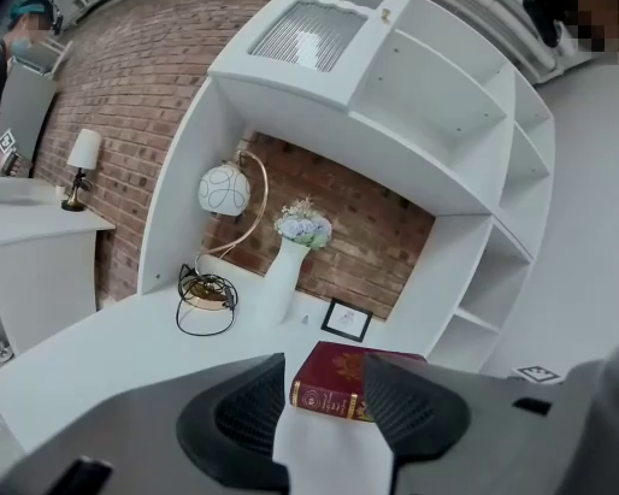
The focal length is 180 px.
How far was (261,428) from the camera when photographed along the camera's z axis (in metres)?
0.062

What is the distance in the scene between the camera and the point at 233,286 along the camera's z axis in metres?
0.534

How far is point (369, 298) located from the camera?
0.655m

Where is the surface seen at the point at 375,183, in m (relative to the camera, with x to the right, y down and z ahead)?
(0.228, -0.230, 0.609)

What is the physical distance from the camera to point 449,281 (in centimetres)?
38.7

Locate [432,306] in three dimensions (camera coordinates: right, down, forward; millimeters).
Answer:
(327, 153, 406)

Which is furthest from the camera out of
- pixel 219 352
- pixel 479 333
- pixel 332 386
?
pixel 479 333

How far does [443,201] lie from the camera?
1.387ft

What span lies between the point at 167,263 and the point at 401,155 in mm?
610

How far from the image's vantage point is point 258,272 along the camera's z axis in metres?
0.644

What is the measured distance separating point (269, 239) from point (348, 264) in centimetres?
29.5

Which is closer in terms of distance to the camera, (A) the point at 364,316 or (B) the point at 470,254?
(B) the point at 470,254

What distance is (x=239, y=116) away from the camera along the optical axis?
17.67 inches

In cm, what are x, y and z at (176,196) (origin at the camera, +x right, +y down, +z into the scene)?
(-30.3, -12.0, 36.7)

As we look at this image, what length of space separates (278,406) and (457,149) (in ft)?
2.676

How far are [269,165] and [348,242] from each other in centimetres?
38.4

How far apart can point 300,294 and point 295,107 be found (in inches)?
19.70

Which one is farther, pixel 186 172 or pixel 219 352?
pixel 186 172

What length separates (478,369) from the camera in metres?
0.363

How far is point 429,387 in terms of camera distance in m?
0.044

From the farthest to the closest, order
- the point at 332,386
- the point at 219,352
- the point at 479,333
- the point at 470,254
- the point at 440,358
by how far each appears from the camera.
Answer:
the point at 440,358
the point at 479,333
the point at 470,254
the point at 219,352
the point at 332,386

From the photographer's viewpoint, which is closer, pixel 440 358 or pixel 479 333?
pixel 479 333

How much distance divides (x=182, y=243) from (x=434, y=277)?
711 millimetres
